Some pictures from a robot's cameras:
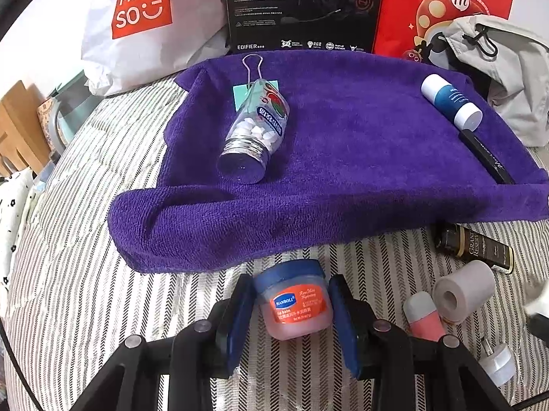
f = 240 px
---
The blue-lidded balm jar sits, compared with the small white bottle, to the left in the photo.
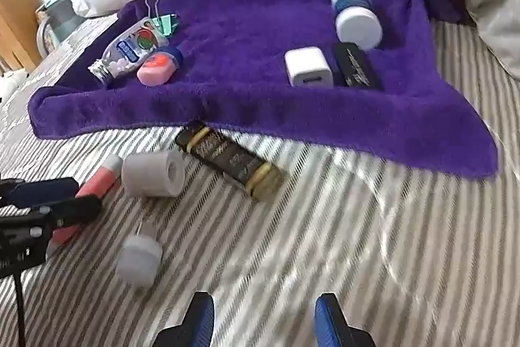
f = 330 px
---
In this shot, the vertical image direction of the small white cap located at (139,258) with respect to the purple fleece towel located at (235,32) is down.
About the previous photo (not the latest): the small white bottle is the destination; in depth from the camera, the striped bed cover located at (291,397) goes farther
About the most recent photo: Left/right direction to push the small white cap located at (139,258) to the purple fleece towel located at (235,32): right.
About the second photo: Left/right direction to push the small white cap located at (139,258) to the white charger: right.
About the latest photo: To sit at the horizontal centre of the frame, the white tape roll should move right.
